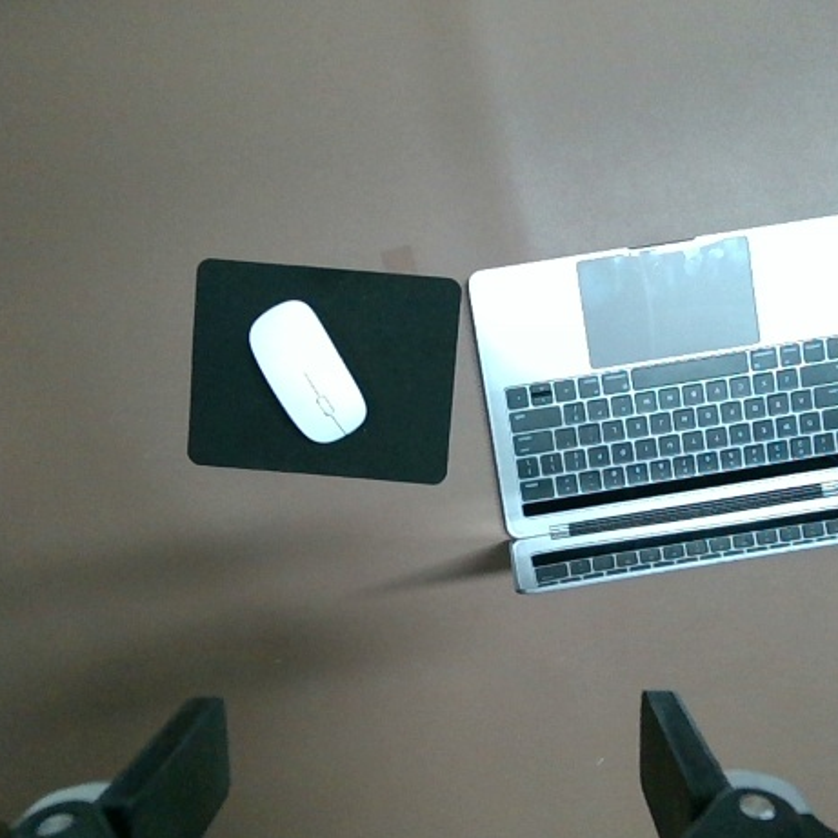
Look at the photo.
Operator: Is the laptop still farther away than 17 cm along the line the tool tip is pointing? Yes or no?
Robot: Yes.
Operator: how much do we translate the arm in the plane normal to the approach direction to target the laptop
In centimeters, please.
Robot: 16.5 cm right / 7.3 cm up.
